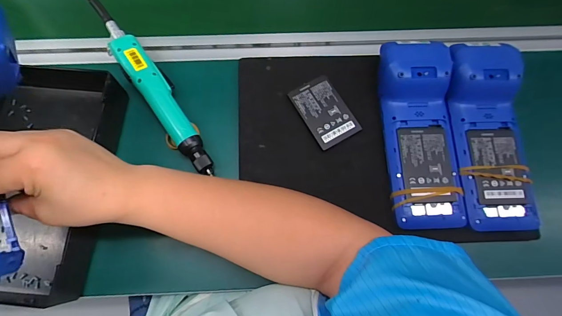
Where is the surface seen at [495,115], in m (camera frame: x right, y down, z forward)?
(0.253, -0.051, 0.385)

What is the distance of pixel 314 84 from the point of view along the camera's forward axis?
0.42 meters

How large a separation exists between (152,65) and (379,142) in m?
0.30

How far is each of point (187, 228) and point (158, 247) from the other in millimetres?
112

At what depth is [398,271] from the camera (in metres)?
0.24

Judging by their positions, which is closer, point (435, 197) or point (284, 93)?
point (435, 197)

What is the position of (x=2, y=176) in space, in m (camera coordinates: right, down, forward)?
(-0.215, 0.014, 0.252)

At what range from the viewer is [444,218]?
363 mm

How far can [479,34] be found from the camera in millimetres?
467

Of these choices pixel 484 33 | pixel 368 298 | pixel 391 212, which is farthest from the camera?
pixel 484 33

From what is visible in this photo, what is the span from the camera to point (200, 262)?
37.8 centimetres

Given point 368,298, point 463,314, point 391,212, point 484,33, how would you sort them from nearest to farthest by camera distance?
point 463,314 < point 368,298 < point 391,212 < point 484,33

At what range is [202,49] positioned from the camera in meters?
0.47

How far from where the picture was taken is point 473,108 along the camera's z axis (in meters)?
0.39

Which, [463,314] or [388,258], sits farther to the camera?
[388,258]

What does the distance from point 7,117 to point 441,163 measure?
53.4cm

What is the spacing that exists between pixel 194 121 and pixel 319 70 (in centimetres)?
17.5

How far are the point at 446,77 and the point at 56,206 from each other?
41.2cm

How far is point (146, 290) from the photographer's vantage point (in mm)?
375

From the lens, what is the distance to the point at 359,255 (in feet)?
0.90

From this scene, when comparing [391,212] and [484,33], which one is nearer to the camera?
[391,212]

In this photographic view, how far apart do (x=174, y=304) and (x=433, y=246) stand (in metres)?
0.32

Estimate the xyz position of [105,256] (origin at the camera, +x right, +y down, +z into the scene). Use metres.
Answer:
(-0.202, 0.114, 0.375)
